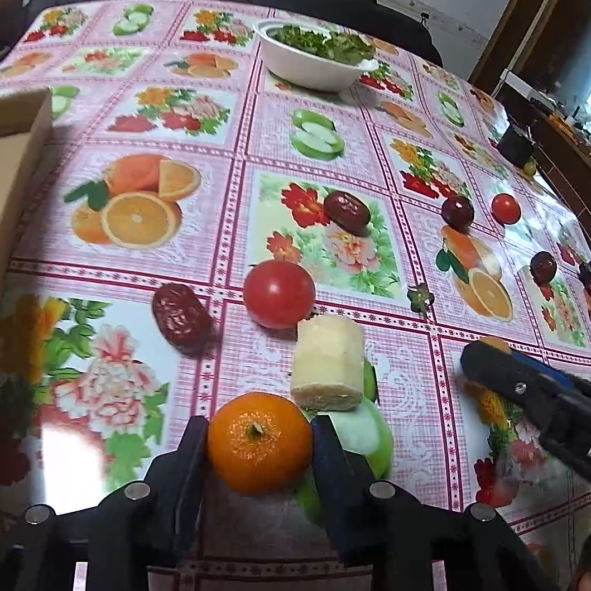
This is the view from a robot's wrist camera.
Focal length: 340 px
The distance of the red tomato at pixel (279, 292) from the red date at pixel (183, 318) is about 4.1 cm.
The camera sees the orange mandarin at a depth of 9.9 cm.
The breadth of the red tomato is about 3.1 cm.
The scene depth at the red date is 13.5 cm.
